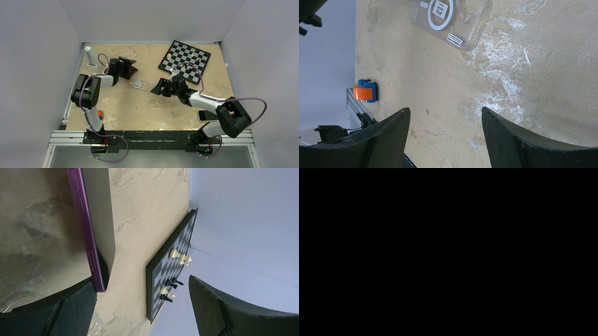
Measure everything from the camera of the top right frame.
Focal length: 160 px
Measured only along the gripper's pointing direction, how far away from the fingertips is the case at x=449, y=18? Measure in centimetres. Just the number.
15.8

